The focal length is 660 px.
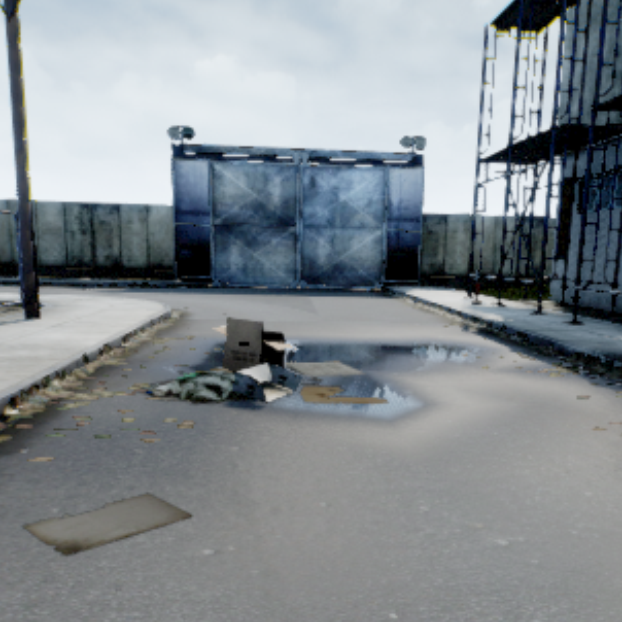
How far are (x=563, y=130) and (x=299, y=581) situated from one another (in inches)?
657

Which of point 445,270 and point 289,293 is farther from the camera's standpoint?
point 445,270

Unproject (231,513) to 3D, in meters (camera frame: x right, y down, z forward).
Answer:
(-0.50, 1.30, 4.11)

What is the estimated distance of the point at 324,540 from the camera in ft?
12.2

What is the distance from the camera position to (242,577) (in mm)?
3266

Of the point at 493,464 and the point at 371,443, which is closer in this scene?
the point at 493,464

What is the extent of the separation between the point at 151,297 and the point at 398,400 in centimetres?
1701

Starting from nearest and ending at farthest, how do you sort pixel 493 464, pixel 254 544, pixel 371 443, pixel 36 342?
pixel 254 544 < pixel 493 464 < pixel 371 443 < pixel 36 342

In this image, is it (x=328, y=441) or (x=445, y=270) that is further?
(x=445, y=270)

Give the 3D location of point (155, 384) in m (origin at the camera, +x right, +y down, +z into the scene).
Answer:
(-1.92, 0.94, 8.22)

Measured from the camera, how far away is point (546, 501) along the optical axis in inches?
172

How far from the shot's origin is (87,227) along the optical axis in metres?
31.3

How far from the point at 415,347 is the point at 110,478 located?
807 centimetres

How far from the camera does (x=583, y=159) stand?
2143 cm

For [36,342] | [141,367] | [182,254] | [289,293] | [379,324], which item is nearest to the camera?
[141,367]

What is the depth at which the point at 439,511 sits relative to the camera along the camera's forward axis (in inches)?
164

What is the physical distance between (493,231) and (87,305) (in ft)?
70.4

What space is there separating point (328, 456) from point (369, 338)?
786 cm

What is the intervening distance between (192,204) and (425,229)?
36.1 feet

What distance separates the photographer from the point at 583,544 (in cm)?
368

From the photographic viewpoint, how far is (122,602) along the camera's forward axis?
3.02 m

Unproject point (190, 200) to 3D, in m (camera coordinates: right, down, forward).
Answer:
(-5.44, -4.88, 31.28)

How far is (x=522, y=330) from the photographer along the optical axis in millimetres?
13355
